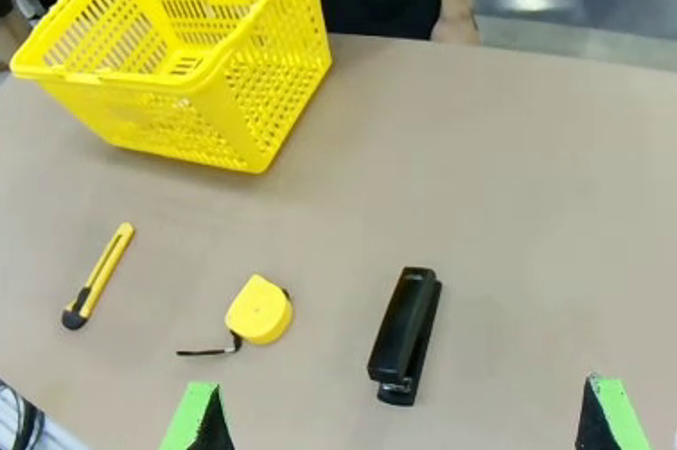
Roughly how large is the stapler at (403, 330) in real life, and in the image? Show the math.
True span ≈ 12.1 cm
Endpoints: (386, 403), (419, 267)
Span in the image = √((419 - 386)² + (403 - 267)²) = 140 px
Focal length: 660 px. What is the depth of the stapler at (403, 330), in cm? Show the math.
Depth = focal length · true span / span in the image = 660 · 12.1 / 140 = 57.0 cm
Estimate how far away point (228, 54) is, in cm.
57.7
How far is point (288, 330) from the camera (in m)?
0.609
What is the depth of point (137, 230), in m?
0.738
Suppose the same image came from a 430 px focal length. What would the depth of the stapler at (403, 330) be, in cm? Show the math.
Depth = focal length · true span / span in the image = 430 · 12.1 / 140 = 37.2 cm
